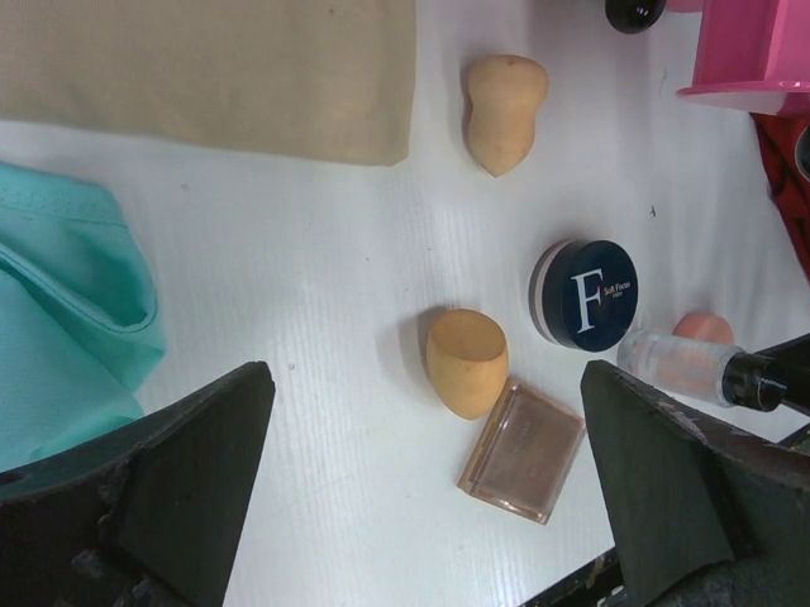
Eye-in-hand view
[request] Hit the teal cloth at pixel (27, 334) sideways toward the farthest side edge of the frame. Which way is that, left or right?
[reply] right
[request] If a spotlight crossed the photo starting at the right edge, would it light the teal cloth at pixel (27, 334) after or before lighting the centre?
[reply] after
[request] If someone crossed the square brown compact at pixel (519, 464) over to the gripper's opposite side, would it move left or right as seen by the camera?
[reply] left
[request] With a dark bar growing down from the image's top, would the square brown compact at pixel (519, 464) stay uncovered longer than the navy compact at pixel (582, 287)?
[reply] yes
